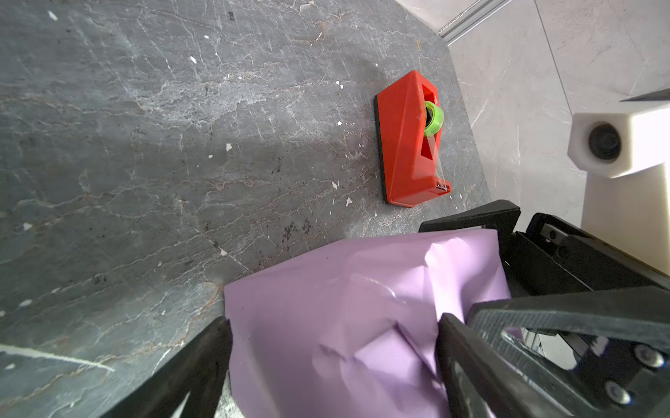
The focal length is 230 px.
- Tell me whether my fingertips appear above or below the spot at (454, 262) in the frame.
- Below
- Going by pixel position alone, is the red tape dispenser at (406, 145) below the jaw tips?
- No
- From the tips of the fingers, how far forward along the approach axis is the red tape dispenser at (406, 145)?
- 22.3 cm
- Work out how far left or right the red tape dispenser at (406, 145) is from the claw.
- Right 9.2 cm
